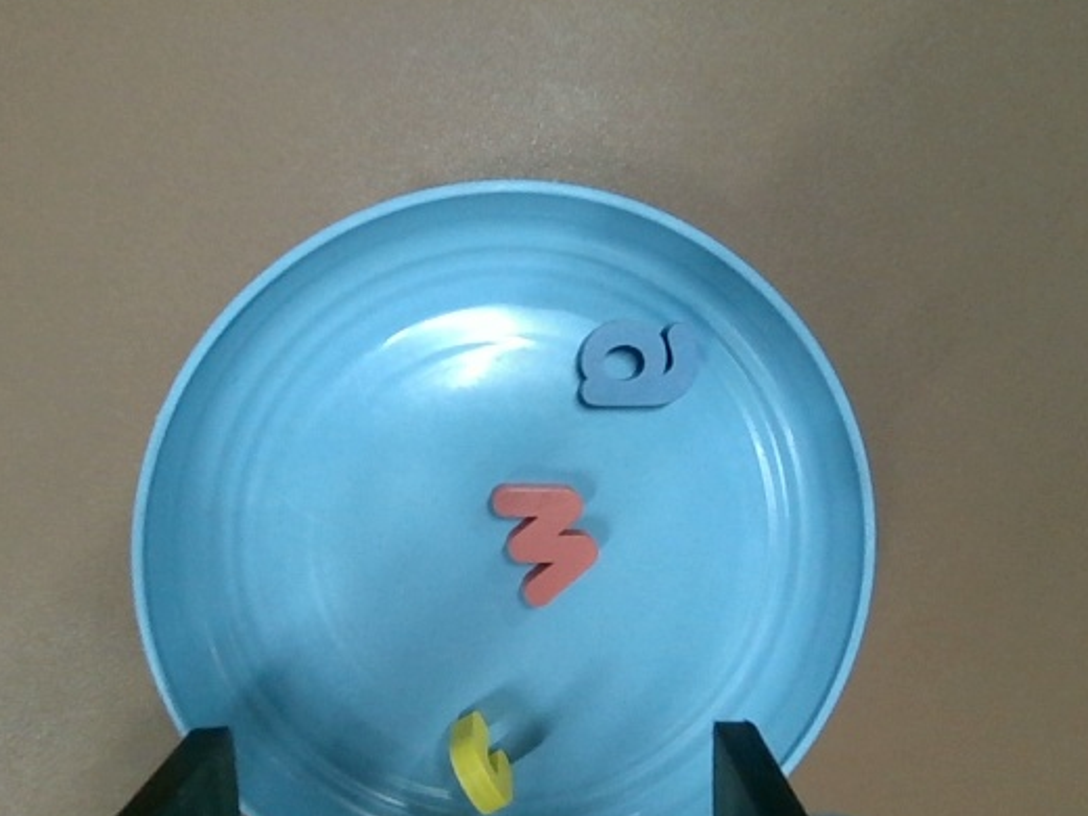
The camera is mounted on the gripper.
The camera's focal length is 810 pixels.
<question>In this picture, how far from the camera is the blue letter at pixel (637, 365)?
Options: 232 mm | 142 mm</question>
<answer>232 mm</answer>
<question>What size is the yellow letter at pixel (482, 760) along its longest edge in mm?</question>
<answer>27 mm.</answer>
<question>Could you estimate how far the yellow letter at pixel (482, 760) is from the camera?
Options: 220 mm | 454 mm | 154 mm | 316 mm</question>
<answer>220 mm</answer>
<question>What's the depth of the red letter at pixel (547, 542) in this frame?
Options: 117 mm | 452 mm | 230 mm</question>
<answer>230 mm</answer>
